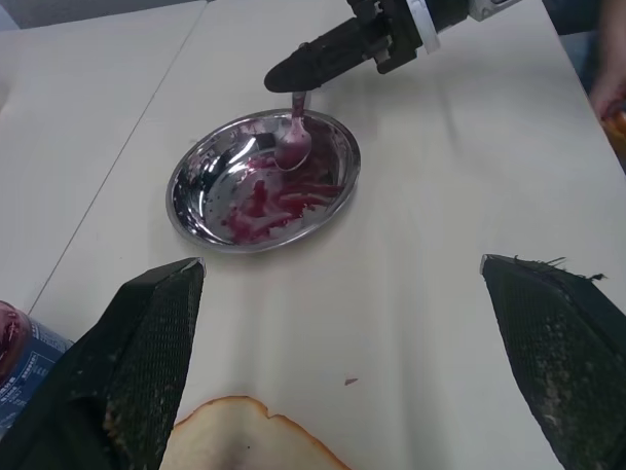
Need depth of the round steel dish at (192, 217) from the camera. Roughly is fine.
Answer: 278 mm.
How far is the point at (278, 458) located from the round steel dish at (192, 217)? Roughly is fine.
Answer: 163 mm.
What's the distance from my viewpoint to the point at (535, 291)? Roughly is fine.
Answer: 79 mm.
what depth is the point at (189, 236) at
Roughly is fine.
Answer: 258 mm.
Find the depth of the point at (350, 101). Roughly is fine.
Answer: 348 mm.
